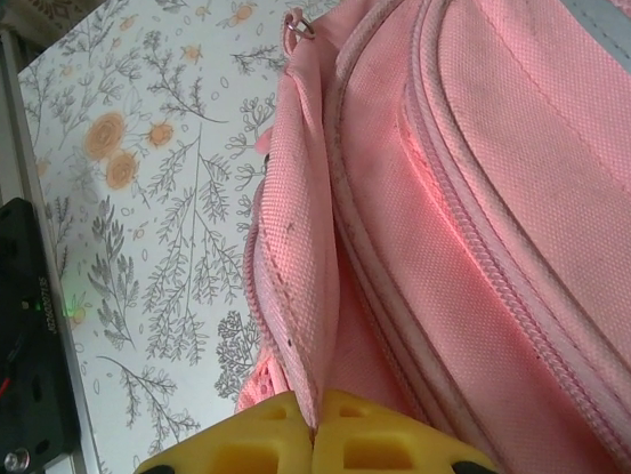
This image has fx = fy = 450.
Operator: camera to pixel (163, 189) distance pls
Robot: approximately 29.7 cm
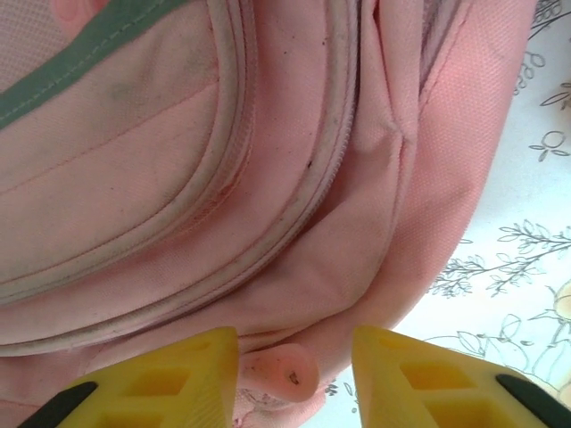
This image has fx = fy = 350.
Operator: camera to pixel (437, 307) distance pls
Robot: approximately 13.9 cm
